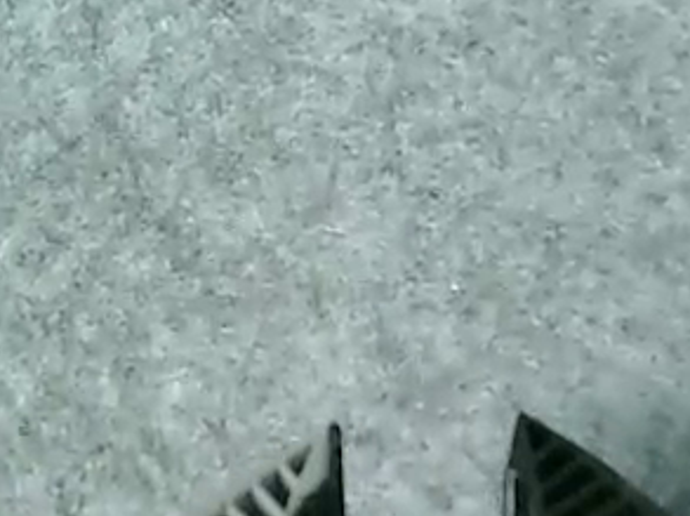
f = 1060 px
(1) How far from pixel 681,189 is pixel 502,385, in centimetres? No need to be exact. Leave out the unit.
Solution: 4
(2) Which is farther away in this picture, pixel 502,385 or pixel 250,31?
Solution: pixel 250,31
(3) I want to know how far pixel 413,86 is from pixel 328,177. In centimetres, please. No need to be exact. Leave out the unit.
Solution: 2
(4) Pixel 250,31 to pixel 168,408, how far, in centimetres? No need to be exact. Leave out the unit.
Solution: 6
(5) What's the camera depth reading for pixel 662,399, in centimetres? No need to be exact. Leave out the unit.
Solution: 14
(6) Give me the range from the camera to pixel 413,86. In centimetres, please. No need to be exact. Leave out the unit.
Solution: 17
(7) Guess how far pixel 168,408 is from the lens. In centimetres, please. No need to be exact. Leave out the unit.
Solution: 17
